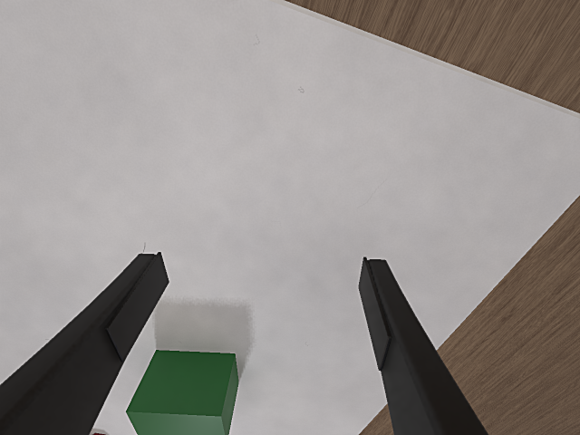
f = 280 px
[request] What's the depth to the block at column 186, row 394, in centimetres? Return JSON.
[reply] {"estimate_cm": 19.4}
[request] Quick check: how far is the block at column 186, row 394 from the spot at column 198, row 212, in centimetres? Return JSON.
[reply] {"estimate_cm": 13.0}
[request] Compute the depth of the spot at column 341, row 326 in camera coordinates. I need it in centimetres. Return JSON.
[reply] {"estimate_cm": 20.1}
[request] Identify whichever of the spot at column 477, row 43 and the spot at column 551, row 426 lies farther from the camera. Return JSON.
[reply] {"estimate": "spot at column 551, row 426"}
[request] Need depth of the spot at column 198, row 212 from the camera. I need it in centimetres. Return JSON.
[reply] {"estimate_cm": 15.9}
[request] From where this photo was taken, how far away is the spot at column 17, row 114, in centimetres? Return JSON.
[reply] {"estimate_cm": 13.6}
